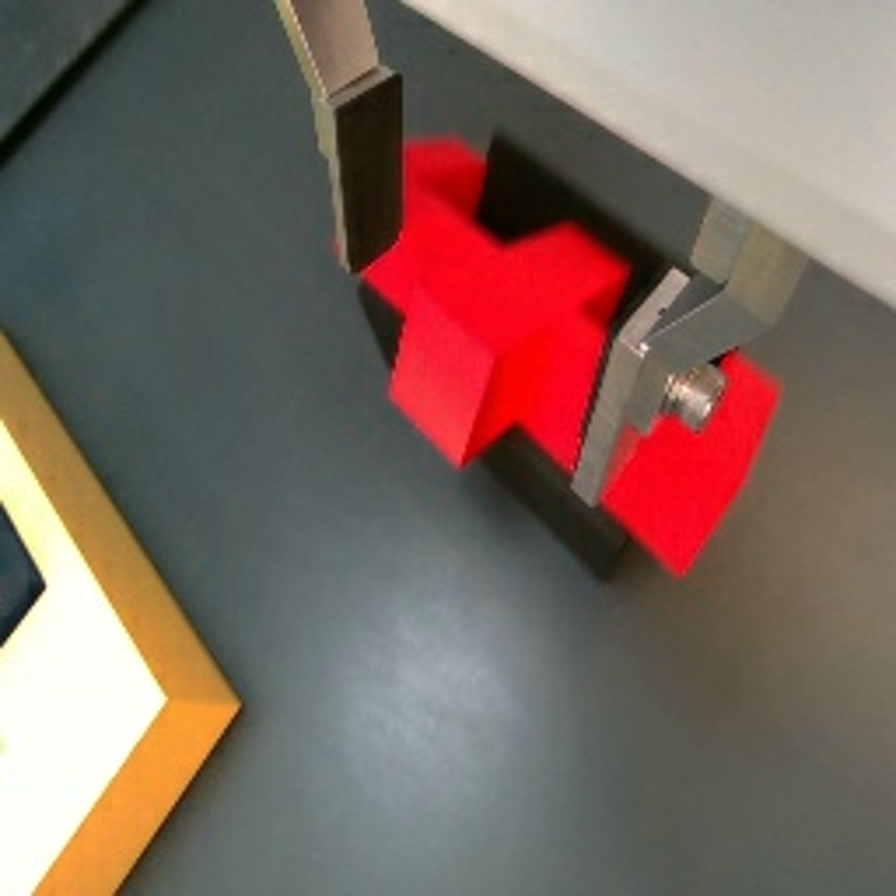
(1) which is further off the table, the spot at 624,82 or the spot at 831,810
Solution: It's the spot at 624,82.
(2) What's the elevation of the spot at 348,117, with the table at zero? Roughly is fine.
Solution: It's 12 cm up.
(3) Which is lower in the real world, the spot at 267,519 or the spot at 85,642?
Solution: It's the spot at 267,519.
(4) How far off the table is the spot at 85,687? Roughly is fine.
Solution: It's 5 cm up.
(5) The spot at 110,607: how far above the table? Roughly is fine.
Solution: Its height is 5 cm.
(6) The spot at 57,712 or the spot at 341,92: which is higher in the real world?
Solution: The spot at 341,92 is higher.
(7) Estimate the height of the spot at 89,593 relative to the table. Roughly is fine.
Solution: Its height is 5 cm.
